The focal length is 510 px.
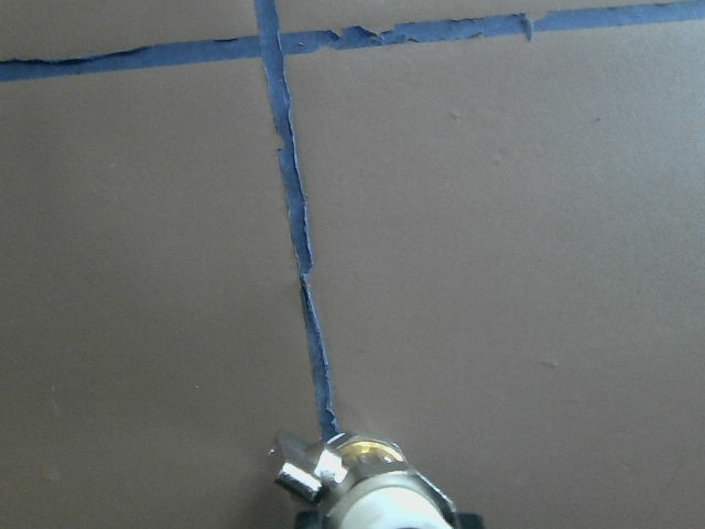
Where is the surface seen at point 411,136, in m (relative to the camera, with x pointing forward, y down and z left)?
(0.241, -0.062, -0.027)

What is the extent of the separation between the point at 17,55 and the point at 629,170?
0.944ft

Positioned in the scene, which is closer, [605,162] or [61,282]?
[61,282]

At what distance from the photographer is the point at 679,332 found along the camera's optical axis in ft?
0.841

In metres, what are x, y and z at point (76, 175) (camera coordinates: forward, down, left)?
(0.217, -0.039, 0.117)

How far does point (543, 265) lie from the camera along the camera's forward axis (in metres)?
0.247

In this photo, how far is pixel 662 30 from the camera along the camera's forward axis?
265 mm

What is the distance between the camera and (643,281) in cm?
25.5

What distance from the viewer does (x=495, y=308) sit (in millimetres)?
243

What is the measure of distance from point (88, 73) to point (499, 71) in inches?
7.40

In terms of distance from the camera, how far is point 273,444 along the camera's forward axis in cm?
22.3

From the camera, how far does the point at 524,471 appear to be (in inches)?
9.46

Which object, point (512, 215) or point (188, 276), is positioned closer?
point (188, 276)

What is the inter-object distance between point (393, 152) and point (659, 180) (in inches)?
5.44

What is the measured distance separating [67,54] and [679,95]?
29.5 cm

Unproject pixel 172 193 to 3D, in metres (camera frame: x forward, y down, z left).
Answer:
(0.223, -0.032, 0.079)

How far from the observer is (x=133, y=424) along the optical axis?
0.215m

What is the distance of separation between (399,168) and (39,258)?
16.0 cm

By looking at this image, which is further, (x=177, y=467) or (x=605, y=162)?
(x=605, y=162)

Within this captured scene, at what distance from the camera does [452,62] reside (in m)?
0.246

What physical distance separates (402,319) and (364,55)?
0.407ft
